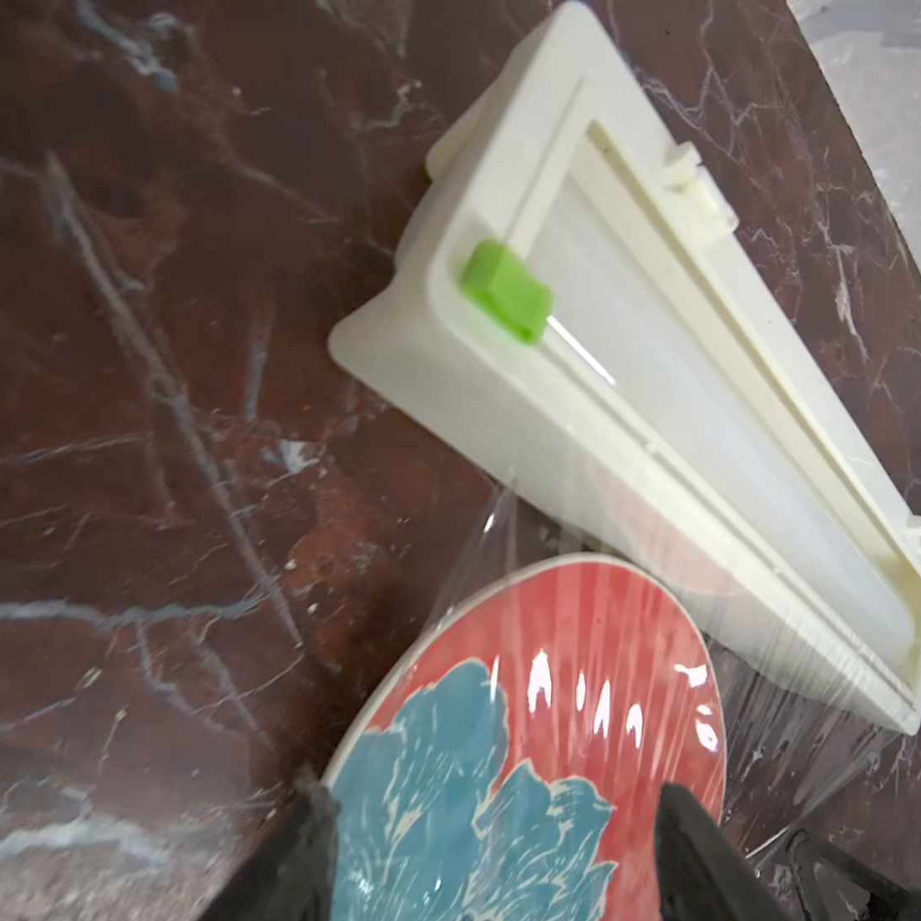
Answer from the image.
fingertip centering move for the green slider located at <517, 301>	Right 5 mm and up 68 mm
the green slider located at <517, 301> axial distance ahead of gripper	73 mm
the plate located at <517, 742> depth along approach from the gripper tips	96 mm
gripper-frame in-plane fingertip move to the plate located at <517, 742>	Right 9 mm and down 94 mm
